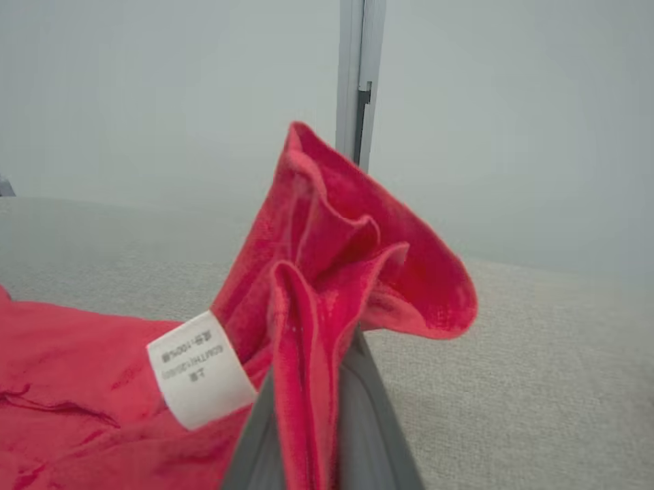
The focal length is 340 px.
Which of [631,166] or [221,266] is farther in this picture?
[631,166]

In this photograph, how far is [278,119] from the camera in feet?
2.194

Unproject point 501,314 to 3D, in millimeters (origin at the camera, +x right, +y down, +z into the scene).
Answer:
(143, 58, 277)

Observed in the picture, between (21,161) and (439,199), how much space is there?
108.7cm

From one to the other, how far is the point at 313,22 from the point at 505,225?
1.619 ft

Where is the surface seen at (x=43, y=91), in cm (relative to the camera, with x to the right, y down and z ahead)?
(-66.7, -36.3, 77.2)

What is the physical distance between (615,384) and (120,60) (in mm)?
913

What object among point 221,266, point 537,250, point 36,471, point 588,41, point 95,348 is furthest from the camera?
point 537,250

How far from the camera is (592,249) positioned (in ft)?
2.023

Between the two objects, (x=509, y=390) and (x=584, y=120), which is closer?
(x=509, y=390)

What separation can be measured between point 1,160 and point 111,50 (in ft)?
1.801

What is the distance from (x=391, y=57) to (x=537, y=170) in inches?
12.21

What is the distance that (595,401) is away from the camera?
0.204 metres

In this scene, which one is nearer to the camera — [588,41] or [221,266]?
[221,266]

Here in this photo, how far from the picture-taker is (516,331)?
10.21 inches

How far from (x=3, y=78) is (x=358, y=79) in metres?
0.860

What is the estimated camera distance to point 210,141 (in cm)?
72.6

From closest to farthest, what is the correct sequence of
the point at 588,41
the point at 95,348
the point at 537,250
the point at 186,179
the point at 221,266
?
the point at 95,348
the point at 221,266
the point at 588,41
the point at 537,250
the point at 186,179

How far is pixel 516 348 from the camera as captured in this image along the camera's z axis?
24.2 centimetres

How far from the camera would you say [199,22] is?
2.051 ft

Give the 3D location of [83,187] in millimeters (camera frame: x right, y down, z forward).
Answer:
(-652, -154, 876)

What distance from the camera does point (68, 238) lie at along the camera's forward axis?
1.173ft

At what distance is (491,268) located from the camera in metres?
0.351
